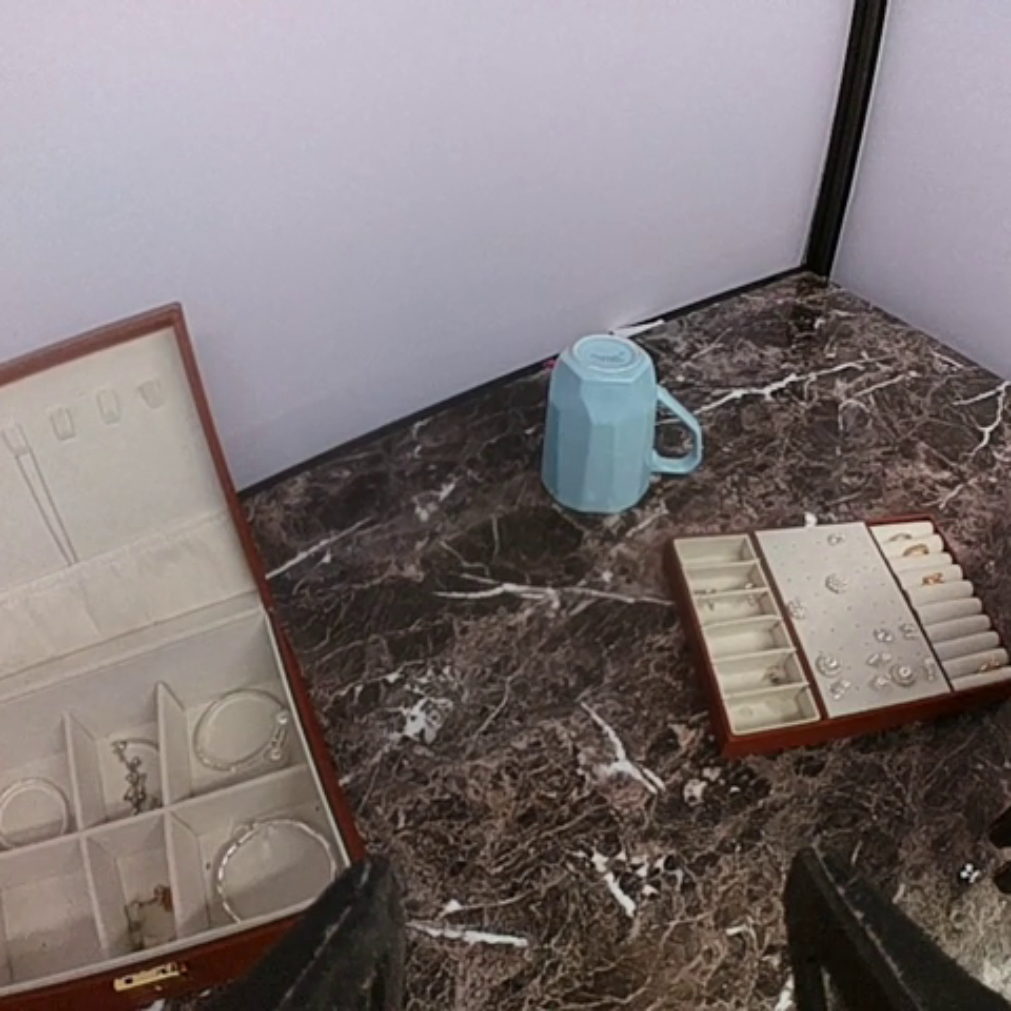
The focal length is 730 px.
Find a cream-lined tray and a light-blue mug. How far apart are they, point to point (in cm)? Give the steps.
Cream-lined tray: pixel (839, 630), depth ~ 42.7 cm
Light-blue mug: pixel (605, 399), depth ~ 46.4 cm
Offset in the image plane ~ 20.6 cm
Depth offset = 46.4 - 42.7 = 3.7 cm
Total distance = sqrt(offset in the image plane**2 + depth offset**2) = sqrt(20.6**2 + 3.7**2) = 20.9 cm
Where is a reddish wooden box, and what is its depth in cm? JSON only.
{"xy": [100, 605], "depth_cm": 33.6}
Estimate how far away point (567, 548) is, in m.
0.499
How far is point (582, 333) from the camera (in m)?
0.711
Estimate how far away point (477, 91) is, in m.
0.478
